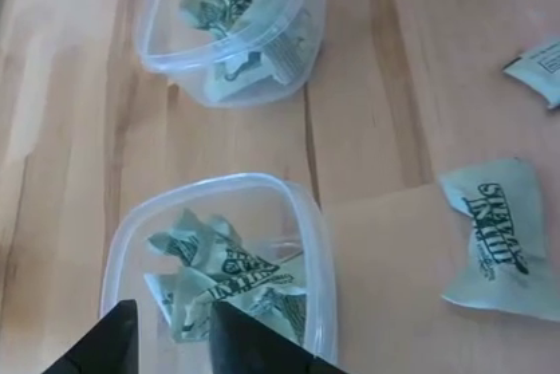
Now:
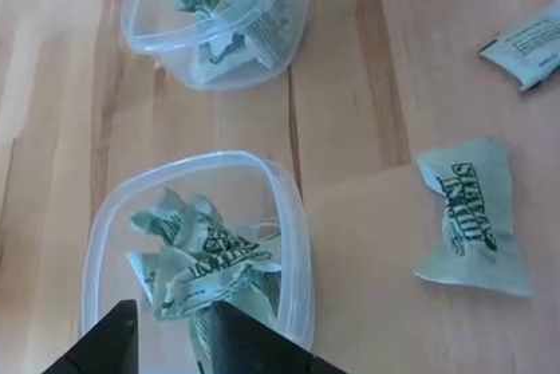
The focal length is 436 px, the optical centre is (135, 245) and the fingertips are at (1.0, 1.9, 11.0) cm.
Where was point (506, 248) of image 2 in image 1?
[539, 271]
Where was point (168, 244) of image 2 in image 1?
[186, 265]
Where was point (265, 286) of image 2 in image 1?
[286, 309]
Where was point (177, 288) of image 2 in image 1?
[197, 311]
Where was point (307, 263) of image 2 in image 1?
[331, 287]
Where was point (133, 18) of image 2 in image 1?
[147, 38]
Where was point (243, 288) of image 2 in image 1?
[264, 312]
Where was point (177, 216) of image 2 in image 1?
[195, 237]
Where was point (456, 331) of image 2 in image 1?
[487, 359]
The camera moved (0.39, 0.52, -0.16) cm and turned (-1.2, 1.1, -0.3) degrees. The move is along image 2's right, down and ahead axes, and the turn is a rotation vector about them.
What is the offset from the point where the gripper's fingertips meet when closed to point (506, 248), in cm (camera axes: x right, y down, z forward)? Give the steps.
In image 1: (539, 271)
Lens distortion: small
Without the rotation = (539, 271) rotated by (1.2, -1.1, 0.3) degrees = (523, 264)
Shift in x = 523 - 506 = 17 px
Pixels from centre = 523 - 135 = 388 px
Depth = (focal length · move right - pixels from centre · move ahead) / shift = (436 · 0.39 - 388 · (-0.16)) / 17 = (170.04 - (-62.08)) / 17 = 232.12 / 17 = 13.7 cm
Right of the camera ≈ 11.9 cm
Down from the camera ≈ 0.1 cm
Offset = (right, down, depth) - fingertips = (11.9, 0.1, 13.7) - (1.0, 1.9, 11.0) = (10.9, -1.8, 2.7) cm
Between the fingers? no
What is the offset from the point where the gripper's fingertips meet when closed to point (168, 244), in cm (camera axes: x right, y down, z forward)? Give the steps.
In image 1: (186, 265)
Lens distortion: small
Without the rotation = (186, 265) rotated by (1.2, -1.1, 0.3) degrees = (177, 256)
Shift in y = 256 - 244 = 12 px
Pixels from centre = 256 - 245 = 11 px
Depth = (focal length · move down - pixels from centre · move ahead) / shift = (436 · 0.52 - 11 · (-0.16)) / 12 = (226.72 - (-1.76)) / 12 = 228.48 / 12 = 19.0 cm
Right of the camera = (x - centre x) · depth / focal length = (168 - 135) · 19.0 / 436 = 1.4 cm
Down from the camera = (y - centre y) · depth / focal length = (244 - 245) · 19.0 / 436 = 0.0 cm
Offset = (right, down, depth) - fingertips = (1.4, 0.0, 19.0) - (1.0, 1.9, 11.0) = (0.4, -1.9, 8.0) cm
Between the fingers? no
